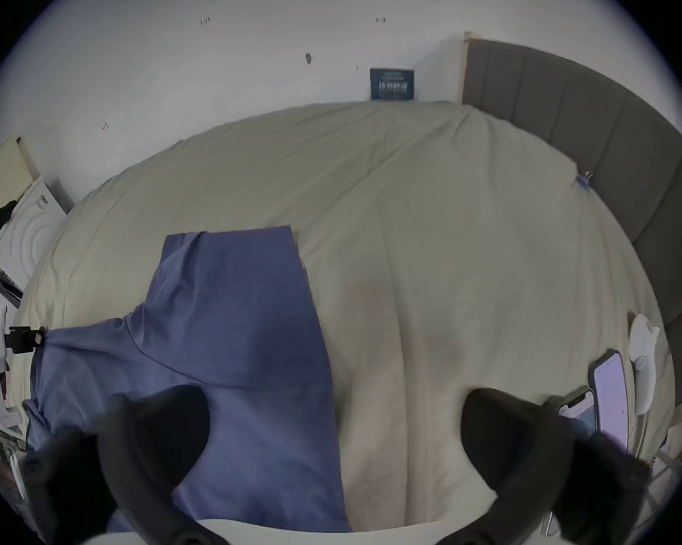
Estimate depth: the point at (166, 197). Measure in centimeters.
33.4 centimeters or so.
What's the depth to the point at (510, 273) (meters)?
Its depth is about 0.188 meters.
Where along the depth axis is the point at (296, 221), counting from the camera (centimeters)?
The depth is 24.5 centimeters.
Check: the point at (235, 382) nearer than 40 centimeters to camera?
Yes.
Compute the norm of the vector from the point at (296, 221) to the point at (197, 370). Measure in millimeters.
193 millimeters
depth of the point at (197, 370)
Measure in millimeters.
Roughly 180 millimeters.
